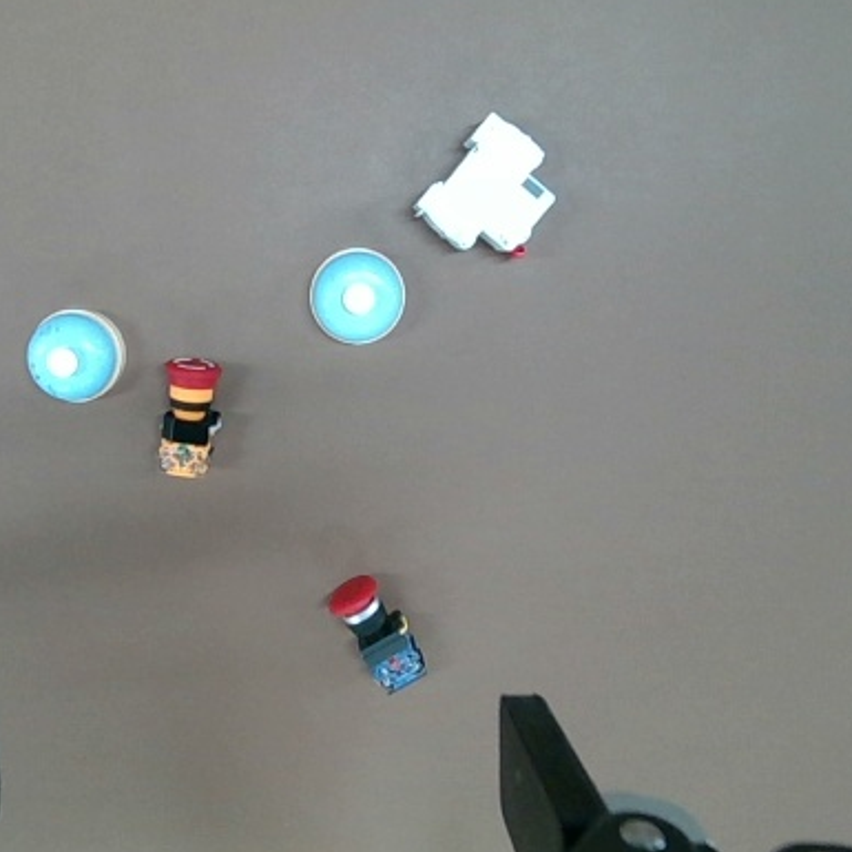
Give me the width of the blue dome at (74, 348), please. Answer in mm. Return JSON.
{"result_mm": 63}
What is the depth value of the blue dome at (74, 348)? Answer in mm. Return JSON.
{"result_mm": 555}
